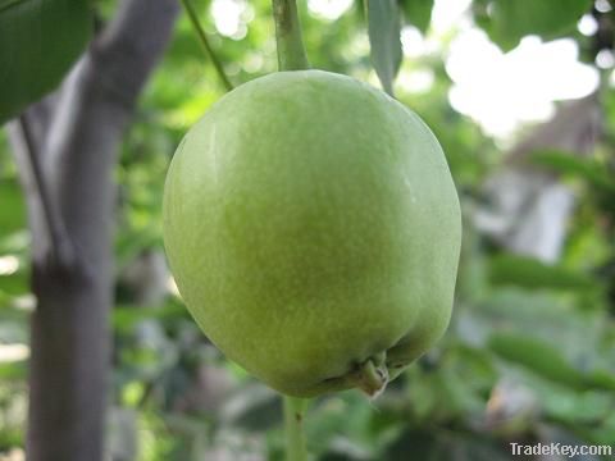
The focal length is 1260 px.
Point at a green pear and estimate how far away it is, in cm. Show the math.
Pixel: (313, 232)
Edge pixels: (259, 78), (372, 393)
Size in pixels = √((372 - 259)² + (393 - 78)²) = 335 px
Physical size ≈ 7.3 cm
Depth = focal length × physical size / size in pixels = 1260 × 7.3 / 335 = 27.5 cm
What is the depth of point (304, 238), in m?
0.268
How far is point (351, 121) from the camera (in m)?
0.276
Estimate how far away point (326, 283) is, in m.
0.270
